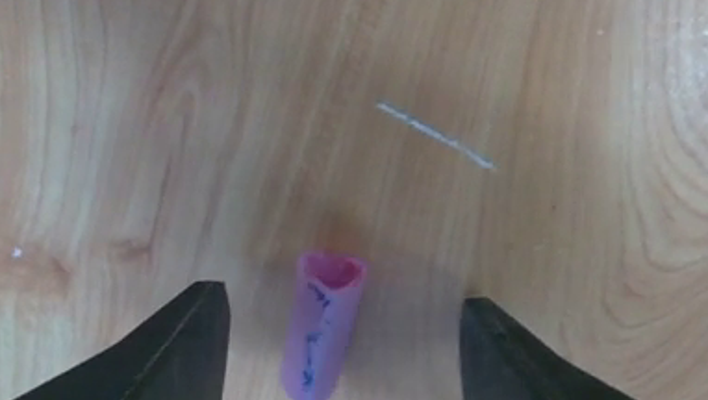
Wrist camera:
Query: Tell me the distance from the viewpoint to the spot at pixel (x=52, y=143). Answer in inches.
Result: 6.0
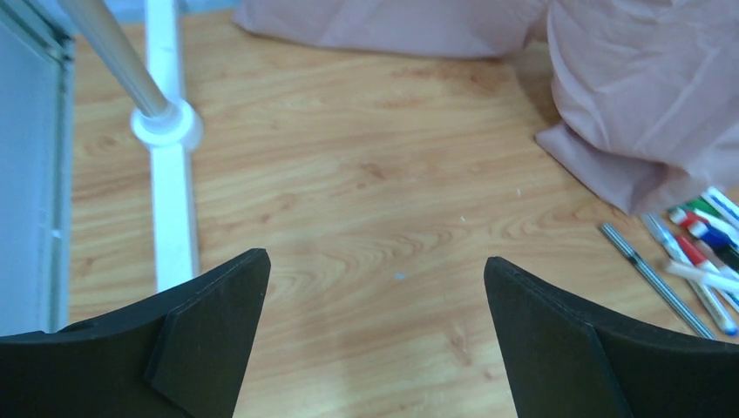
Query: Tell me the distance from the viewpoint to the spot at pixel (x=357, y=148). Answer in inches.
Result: 15.0
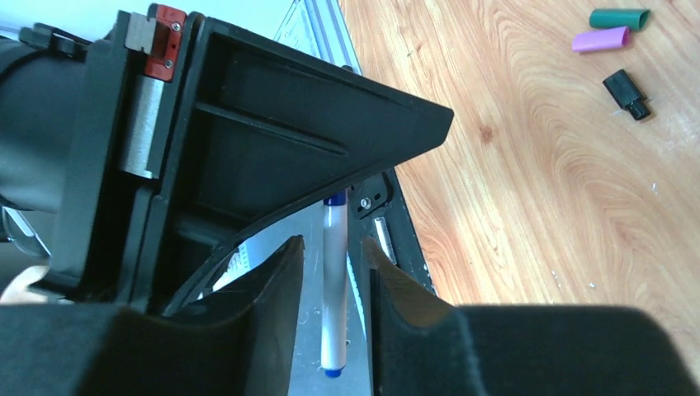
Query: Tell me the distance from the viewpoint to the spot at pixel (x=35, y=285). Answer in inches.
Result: 3.7
